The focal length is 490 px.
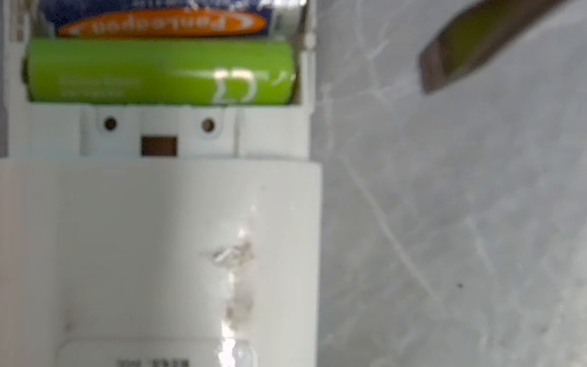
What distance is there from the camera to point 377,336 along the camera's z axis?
98 millimetres

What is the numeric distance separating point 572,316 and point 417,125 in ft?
0.129

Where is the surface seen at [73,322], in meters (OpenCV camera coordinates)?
(-0.034, 0.020, 0.071)

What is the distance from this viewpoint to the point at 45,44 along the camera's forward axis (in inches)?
2.99

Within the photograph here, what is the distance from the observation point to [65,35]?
7.8cm

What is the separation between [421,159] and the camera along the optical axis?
0.100 m

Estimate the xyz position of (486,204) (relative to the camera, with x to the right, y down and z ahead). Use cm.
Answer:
(3.2, 0.4, 9.9)

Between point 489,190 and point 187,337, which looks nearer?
point 187,337

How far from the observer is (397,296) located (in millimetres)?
99

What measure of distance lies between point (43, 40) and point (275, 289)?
54 millimetres

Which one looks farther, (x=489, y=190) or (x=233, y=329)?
(x=489, y=190)

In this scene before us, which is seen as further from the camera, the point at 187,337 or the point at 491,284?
the point at 491,284

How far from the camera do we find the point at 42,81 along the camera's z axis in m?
0.075

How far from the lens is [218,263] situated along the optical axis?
0.250 ft

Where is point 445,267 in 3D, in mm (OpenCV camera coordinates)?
(26, 15, 99)

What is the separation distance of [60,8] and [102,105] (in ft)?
0.056

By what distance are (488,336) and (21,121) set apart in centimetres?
8.8

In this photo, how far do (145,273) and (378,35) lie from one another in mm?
61

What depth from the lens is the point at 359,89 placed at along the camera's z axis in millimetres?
102

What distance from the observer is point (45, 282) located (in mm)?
71

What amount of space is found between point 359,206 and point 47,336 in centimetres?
6.1
